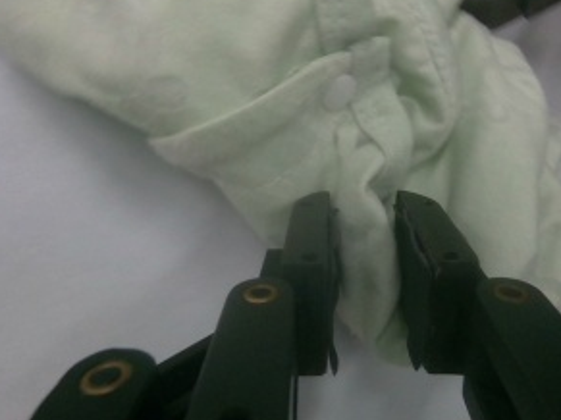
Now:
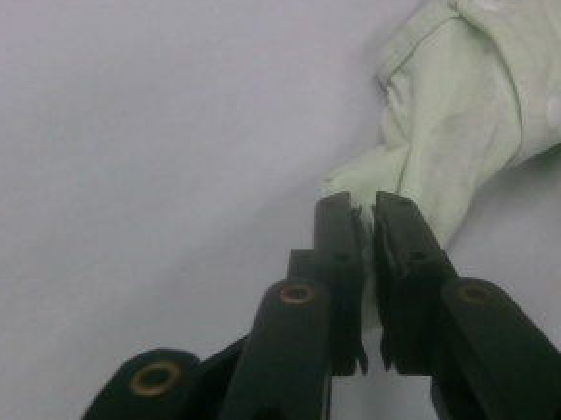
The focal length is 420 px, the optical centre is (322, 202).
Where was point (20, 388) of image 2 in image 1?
out of view
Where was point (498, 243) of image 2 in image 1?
hidden
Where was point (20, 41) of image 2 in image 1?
out of view
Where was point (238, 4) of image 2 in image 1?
out of view
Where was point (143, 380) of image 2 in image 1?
on the gripper
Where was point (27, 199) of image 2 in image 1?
out of view
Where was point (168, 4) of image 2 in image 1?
out of view
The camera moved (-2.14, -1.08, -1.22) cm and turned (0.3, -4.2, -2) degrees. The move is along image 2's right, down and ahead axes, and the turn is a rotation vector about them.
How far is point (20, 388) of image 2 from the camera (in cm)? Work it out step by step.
Match in image 1: out of view, so can't triangulate
Depth ≈ 10.6 cm
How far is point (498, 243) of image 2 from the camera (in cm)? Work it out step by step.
Match in image 1: hidden, so can't triangulate
Depth ≈ 13.9 cm
